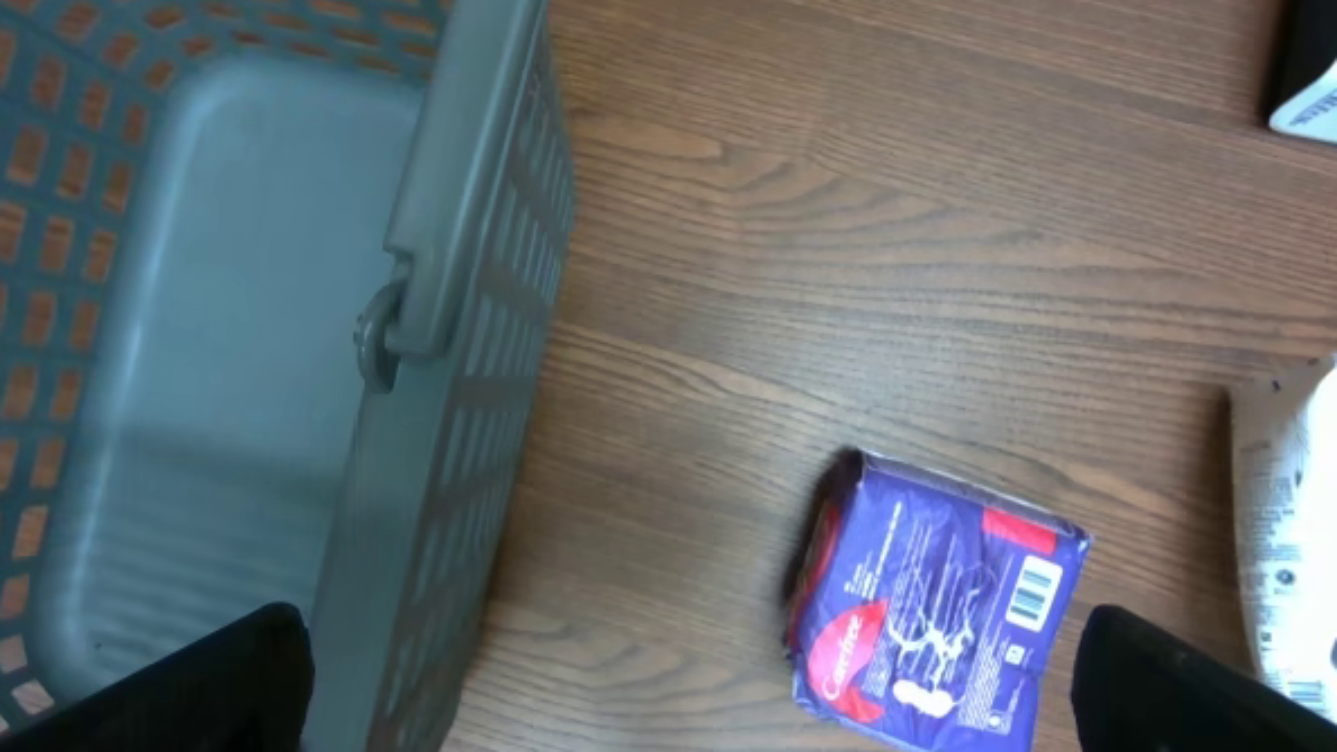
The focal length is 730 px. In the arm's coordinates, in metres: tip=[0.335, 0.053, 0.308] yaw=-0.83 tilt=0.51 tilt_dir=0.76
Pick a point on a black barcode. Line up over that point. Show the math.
Black barcode: pixel (1041, 575)
Spot straight below the gripper: (685, 477)
Error right in the image ≈ 0.170 m
Error up in the image ≈ -0.042 m
Image right, in the arm's axes = (cos(yaw), sin(yaw)) = (cos(-0.83), sin(-0.83)) = (0.675, -0.738)
Image up, in the arm's axes = (-sin(yaw), cos(yaw)) = (0.738, 0.675)
Move = error right * image right + error up * image up = 0.170 * (0.675, -0.738) + (-0.042) * (0.738, 0.675) = (0.084, -0.154) m
Goal = tip + move = (0.335, 0.053) + (0.084, -0.154) = (0.419, -0.101) m
Distance to move = sqrt(0.084^2 + (-0.154)^2) = 0.175 m
Lined up before the move (within 0.02 m)? 0.175 >= 0.02, so no
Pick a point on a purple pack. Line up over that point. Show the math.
Purple pack: pixel (944, 566)
Spot straight below the gripper: (685, 477)
Error right in the image ≈ 0.124 m
Error up in the image ≈ -0.038 m
Image right, in the arm's axes = (cos(yaw), sin(yaw)) = (cos(-0.83), sin(-0.83)) = (0.675, -0.738)
Image up, in the arm's axes = (-sin(yaw), cos(yaw)) = (0.738, 0.675)
Move = error right * image right + error up * image up = 0.124 * (0.675, -0.738) + (-0.038) * (0.738, 0.675) = (0.056, -0.117) m
Goal = tip + move = (0.335, 0.053) + (0.056, -0.117) = (0.391, -0.064) m
Distance to move = sqrt(0.056^2 + (-0.117)^2) = 0.130 m
Lined up before the move (within 0.02 m)? 0.130 >= 0.02, so no
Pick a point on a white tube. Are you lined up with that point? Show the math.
White tube: pixel (1315, 539)
Spot straight below the gripper: (685, 477)
Error right in the image ≈ 0.293 m
Error up in the image ≈ -0.023 m
Image right, in the arm's axes = (cos(yaw), sin(yaw)) = (cos(-0.83), sin(-0.83)) = (0.675, -0.738)
Image up, in the arm's axes = (-sin(yaw), cos(yaw)) = (0.738, 0.675)
Move = error right * image right + error up * image up = 0.293 * (0.675, -0.738) + (-0.023) * (0.738, 0.675) = (0.181, -0.232) m
Goal = tip + move = (0.335, 0.053) + (0.181, -0.232) = (0.516, -0.179) m
Distance to move = sqrt(0.181^2 + (-0.232)^2) = 0.294 m
Lined up (within 0.02 m)? 0.294 >= 0.02, so no
